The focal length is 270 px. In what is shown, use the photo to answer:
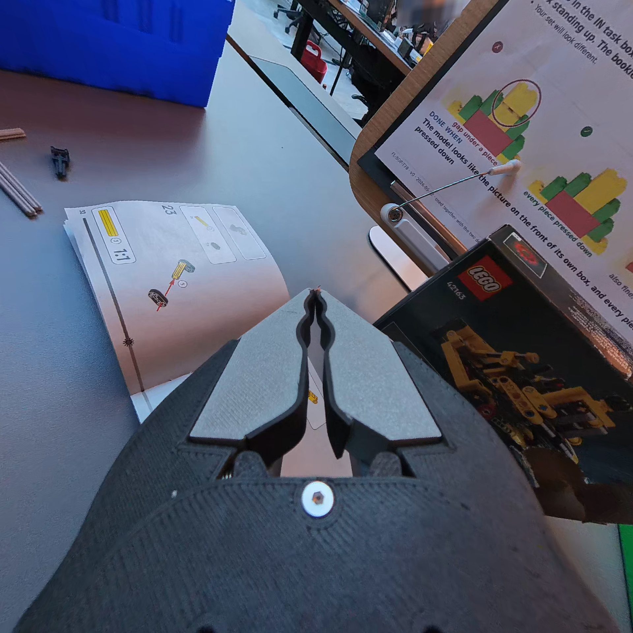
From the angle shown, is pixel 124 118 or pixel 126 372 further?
pixel 124 118

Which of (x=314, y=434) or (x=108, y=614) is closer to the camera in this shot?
(x=108, y=614)

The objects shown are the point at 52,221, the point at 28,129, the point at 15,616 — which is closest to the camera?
the point at 15,616

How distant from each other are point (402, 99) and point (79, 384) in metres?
0.29

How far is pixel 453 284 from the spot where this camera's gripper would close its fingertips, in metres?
0.08

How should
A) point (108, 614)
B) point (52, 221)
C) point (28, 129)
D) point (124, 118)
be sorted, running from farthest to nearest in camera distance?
point (124, 118) → point (28, 129) → point (52, 221) → point (108, 614)

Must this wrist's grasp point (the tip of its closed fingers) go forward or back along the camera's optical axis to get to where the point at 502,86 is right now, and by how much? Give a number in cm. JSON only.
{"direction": "forward", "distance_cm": 4.1}

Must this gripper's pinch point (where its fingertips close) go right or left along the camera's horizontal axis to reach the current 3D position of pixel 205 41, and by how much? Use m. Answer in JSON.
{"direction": "left", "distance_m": 0.101}

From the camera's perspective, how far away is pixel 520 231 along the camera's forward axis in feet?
0.68

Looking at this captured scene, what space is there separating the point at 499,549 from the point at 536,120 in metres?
0.27

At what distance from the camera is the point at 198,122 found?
0.28 m

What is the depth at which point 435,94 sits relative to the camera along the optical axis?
0.679 feet

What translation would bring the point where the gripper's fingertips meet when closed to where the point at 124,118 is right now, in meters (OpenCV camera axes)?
(-0.167, -0.159, 0.079)

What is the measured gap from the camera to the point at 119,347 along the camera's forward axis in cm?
12.5

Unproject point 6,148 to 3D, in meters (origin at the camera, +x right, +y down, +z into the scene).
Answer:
(-0.196, -0.106, 0.168)

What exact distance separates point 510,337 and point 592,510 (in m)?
0.13

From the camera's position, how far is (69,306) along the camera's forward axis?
0.14m

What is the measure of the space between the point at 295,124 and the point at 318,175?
0.11 m

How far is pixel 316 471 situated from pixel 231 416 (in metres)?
0.11

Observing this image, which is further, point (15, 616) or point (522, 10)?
point (522, 10)

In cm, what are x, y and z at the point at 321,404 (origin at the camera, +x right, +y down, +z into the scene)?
(0.3, 5.8, 17.6)

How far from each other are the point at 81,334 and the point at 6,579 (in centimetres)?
9.5

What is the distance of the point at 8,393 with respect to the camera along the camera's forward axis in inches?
4.52

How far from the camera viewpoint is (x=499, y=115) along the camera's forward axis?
19.8 cm

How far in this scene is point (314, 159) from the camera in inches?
14.07

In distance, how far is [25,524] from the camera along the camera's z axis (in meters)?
0.10

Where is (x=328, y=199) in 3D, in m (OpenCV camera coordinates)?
(0.015, -0.142, 0.324)
